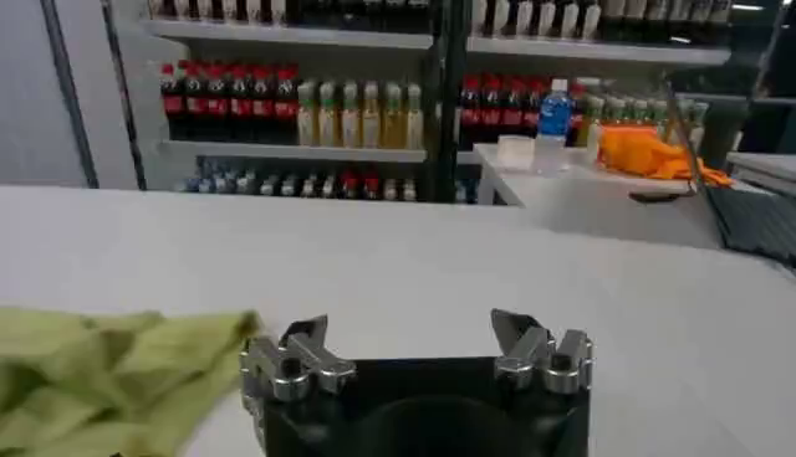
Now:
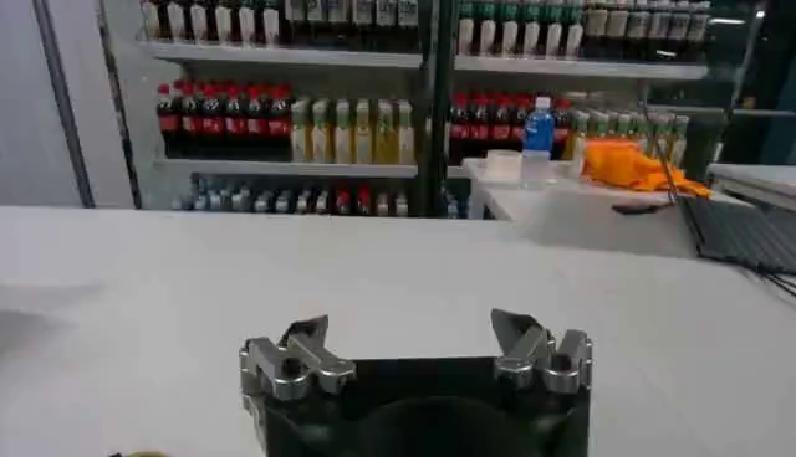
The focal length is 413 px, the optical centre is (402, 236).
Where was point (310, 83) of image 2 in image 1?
[317, 65]
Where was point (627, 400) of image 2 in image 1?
[655, 399]
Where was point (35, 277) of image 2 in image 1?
[30, 257]
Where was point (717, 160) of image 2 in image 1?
[736, 149]
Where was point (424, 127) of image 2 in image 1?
[434, 111]
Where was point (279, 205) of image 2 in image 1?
[284, 189]
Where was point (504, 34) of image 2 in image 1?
[518, 14]
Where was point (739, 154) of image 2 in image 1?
[758, 143]
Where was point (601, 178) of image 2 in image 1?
[616, 165]
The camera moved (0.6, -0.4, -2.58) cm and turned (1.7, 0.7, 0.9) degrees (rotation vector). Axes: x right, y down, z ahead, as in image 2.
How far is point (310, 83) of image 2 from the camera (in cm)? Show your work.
In image 1: (317, 65)
Lens distortion: small
With the camera's turn undone = (317, 65) rotated by (-1.7, -0.7, -0.9) degrees = (310, 80)
Disparity in y = 80 - 83 = -3 px, too small to triangulate
Estimated depth ~ 160.6 cm
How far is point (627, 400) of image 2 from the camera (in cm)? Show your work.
In image 1: (655, 399)
Lens distortion: small
With the camera's turn undone = (655, 399) rotated by (-1.7, -0.7, -0.9) degrees = (654, 408)
Disparity in x = 654 - 627 = 27 px
Pixels from centre = 654 - 402 = 252 px
Depth = (focal length * move right - pixels from centre * move ahead) / disparity = (413 * 0.6 - 252 * (-2.58)) / 27 = (247.8 - (-650.16)) / 27 = 897.96 / 27 = 33.3 cm
